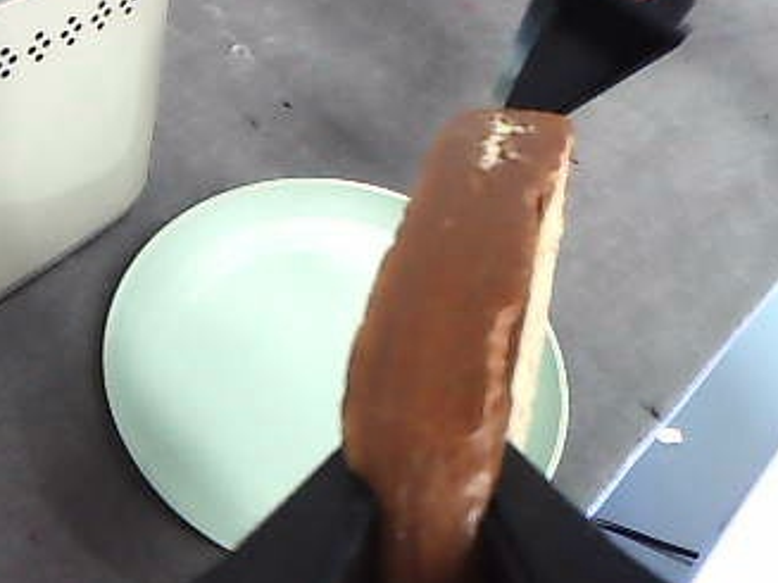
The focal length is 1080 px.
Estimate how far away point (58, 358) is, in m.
0.45
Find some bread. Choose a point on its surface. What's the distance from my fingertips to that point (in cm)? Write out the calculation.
Where the fingertips would meet: at (423, 455), depth ≈ 13.3 cm
Bread: at (450, 336), depth ≈ 10.2 cm
Forward = object depth - fingertip depth = 10.2 - 13.3 = -3.1 cm
Right of the fingertips ≈ 0.3 cm
Down from the fingertips ≈ -1.7 cm
Straight-line distance = √(forward² + right² + down²) = √((-3.1)² + 0.3² + (-1.7)²) = 3.5 cm
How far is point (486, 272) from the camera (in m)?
0.11
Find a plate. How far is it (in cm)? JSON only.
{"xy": [234, 317], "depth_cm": 48.1}
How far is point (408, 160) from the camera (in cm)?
58.3
